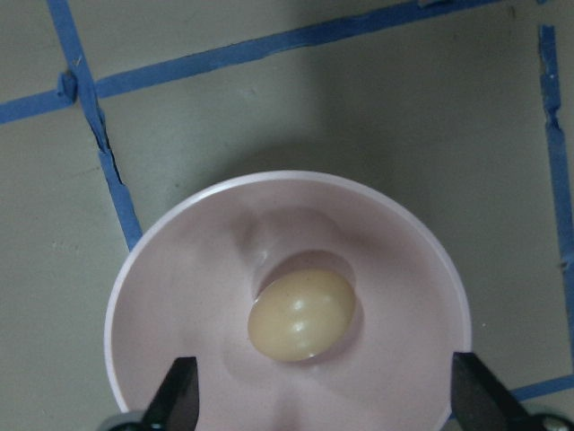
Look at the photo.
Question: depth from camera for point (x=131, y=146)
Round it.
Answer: Point (x=131, y=146) lies at roughly 22 centimetres from the camera.

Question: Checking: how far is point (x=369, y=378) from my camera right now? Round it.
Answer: In camera coordinates, point (x=369, y=378) has a depth of 20 centimetres.

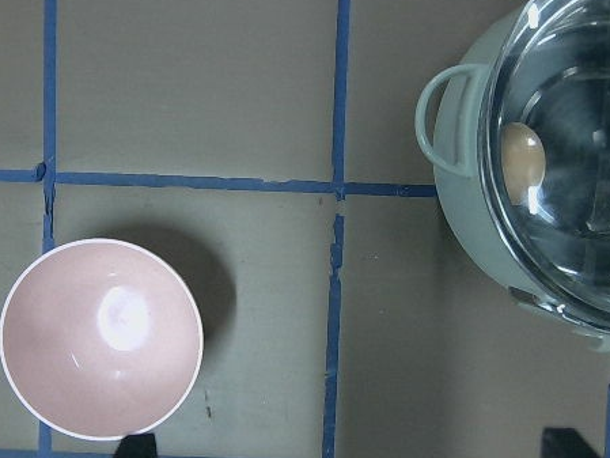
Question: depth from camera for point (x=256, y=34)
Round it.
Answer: Point (x=256, y=34) lies at roughly 51 centimetres from the camera.

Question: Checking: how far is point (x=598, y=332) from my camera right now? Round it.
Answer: In camera coordinates, point (x=598, y=332) has a depth of 41 centimetres.

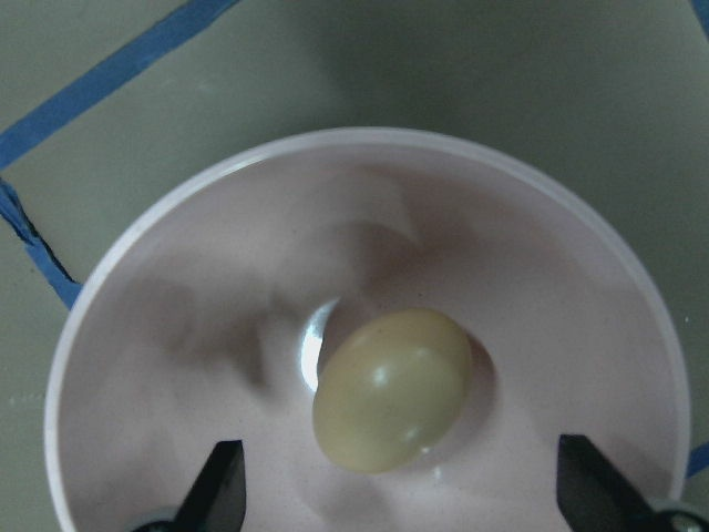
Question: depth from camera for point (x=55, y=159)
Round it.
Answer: Point (x=55, y=159) lies at roughly 17 centimetres from the camera.

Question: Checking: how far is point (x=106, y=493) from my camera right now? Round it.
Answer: In camera coordinates, point (x=106, y=493) has a depth of 14 centimetres.

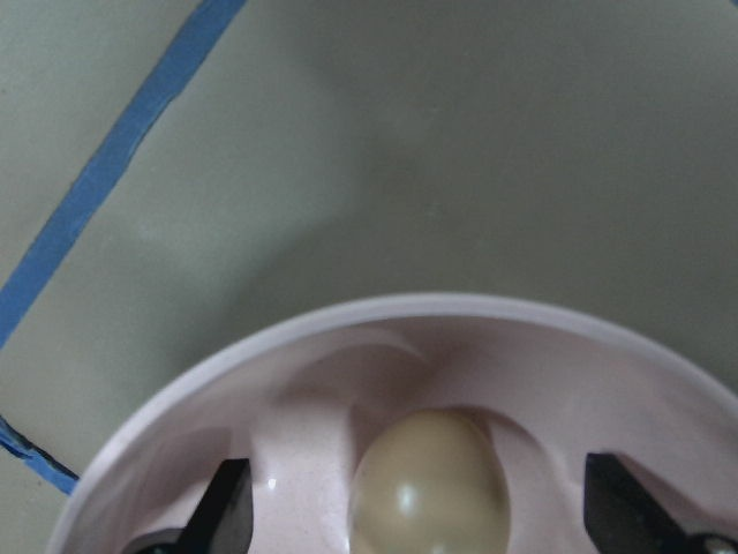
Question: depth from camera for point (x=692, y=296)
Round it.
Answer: Point (x=692, y=296) lies at roughly 16 centimetres from the camera.

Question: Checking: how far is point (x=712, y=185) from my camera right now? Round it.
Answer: In camera coordinates, point (x=712, y=185) has a depth of 15 centimetres.

